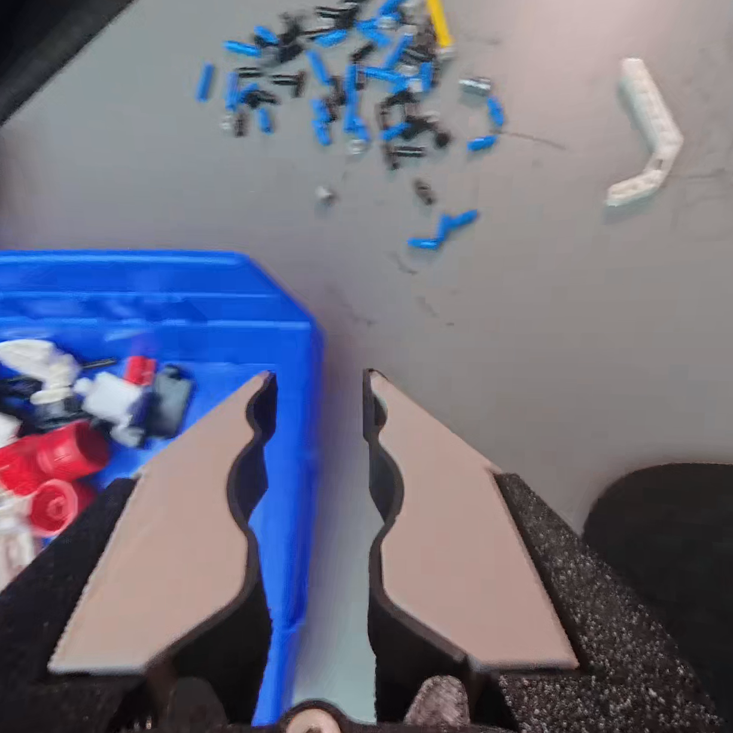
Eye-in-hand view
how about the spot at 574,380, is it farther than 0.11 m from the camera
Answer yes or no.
Yes.

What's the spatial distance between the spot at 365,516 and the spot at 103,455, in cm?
Roughly 16 cm in a straight line.

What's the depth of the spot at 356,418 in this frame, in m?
About 0.26 m.

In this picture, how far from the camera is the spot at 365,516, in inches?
Estimated at 10 in.

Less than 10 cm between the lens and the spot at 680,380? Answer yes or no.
No.

